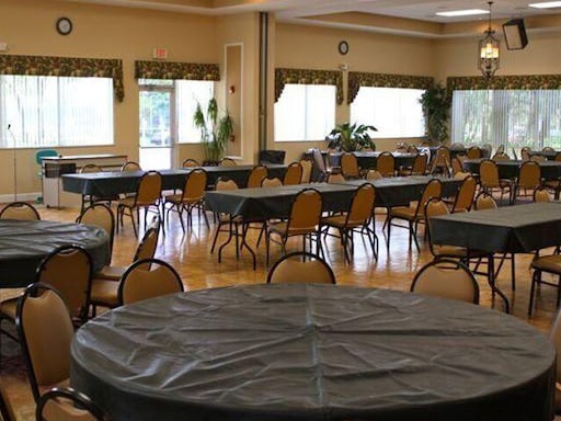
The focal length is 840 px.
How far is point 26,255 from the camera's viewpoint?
15.9 ft

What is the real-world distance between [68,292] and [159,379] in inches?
84.8

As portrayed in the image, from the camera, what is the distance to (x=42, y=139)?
13.8 meters

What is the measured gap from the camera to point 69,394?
8.11 feet

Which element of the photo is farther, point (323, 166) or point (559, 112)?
point (559, 112)

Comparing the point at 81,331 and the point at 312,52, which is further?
the point at 312,52

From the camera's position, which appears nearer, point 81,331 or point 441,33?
point 81,331

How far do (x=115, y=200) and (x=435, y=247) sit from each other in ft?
14.8

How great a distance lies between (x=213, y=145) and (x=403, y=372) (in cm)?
1325

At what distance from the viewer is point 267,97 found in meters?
15.4

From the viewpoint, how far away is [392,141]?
20.1m

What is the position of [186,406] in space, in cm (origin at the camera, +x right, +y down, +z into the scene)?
(-28, 59, 253)

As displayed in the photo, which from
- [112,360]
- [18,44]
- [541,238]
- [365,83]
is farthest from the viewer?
[365,83]

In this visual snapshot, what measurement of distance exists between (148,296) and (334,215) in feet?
16.4

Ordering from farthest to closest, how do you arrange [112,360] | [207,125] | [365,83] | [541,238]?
[365,83]
[207,125]
[541,238]
[112,360]

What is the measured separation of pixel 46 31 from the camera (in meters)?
13.6

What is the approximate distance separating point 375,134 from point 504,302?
43.1 feet

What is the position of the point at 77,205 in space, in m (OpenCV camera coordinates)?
(-3.08, -0.07, 12.78)

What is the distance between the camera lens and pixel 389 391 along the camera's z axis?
261cm

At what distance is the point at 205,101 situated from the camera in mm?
16139

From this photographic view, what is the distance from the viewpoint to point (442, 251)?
688 centimetres

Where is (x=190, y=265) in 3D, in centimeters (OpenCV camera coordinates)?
(-89, 55, 831)

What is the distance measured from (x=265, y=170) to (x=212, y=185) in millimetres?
814
